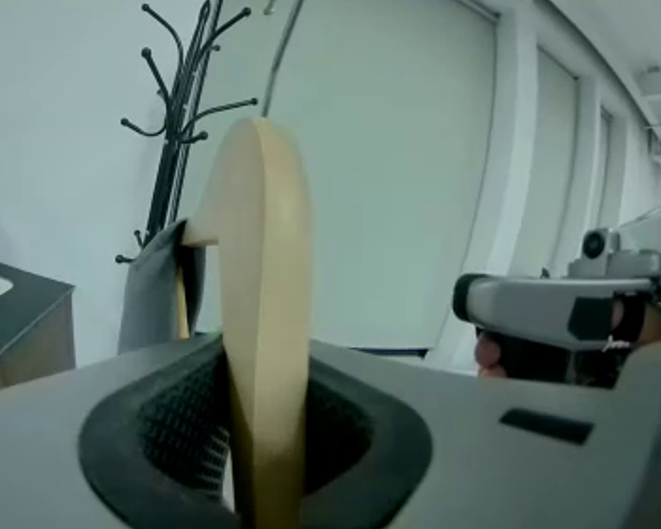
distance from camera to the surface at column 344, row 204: 50.2 in.
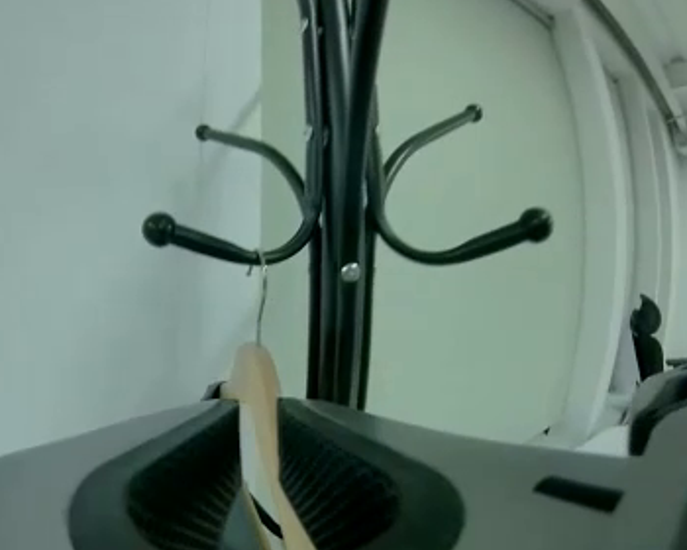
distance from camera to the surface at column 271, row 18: 22.7 in.
